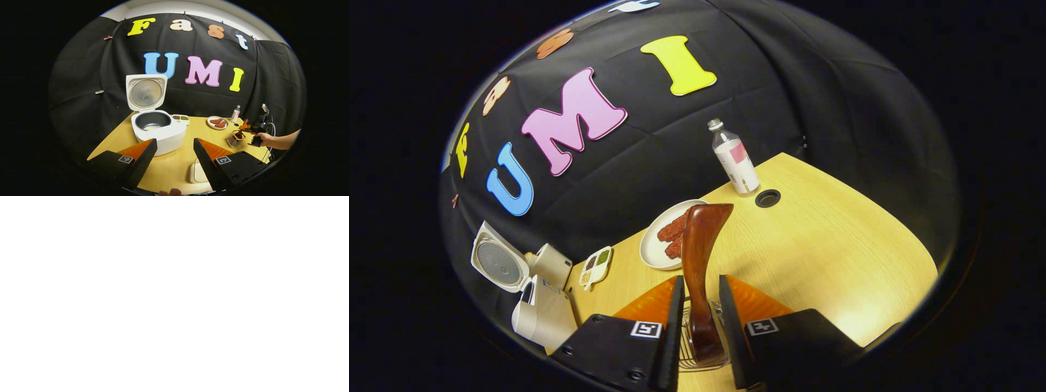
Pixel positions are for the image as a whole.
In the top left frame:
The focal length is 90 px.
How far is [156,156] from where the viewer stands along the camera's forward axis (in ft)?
1.167

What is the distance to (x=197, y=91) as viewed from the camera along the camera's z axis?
2.750 ft

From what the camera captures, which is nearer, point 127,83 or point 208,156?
point 208,156

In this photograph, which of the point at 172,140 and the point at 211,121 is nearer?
the point at 172,140

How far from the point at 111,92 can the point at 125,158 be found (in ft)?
3.245

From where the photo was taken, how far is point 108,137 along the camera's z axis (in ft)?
1.328

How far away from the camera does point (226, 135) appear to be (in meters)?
0.530

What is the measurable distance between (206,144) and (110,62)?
110.3 centimetres

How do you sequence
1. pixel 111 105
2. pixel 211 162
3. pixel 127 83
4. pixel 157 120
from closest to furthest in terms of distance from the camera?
pixel 211 162, pixel 127 83, pixel 157 120, pixel 111 105

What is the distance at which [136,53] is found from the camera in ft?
2.284

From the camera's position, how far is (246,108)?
0.918 m

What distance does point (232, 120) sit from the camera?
713 mm

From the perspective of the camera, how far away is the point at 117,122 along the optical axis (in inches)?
35.78

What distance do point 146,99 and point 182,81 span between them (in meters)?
0.424

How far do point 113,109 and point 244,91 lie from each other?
1.639 meters

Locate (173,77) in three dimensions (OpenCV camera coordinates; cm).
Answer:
(-1.6, -24.4, 79.0)

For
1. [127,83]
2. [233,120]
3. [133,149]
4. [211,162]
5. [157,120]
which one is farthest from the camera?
[233,120]

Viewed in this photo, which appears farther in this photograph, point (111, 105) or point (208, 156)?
point (111, 105)

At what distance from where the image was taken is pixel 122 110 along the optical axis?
892 millimetres

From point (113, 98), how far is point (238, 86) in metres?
1.442

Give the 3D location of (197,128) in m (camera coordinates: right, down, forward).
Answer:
(0.177, 0.260, 0.636)

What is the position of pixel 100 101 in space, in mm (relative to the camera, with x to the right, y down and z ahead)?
(-825, 24, 704)

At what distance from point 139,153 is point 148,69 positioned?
0.817 meters
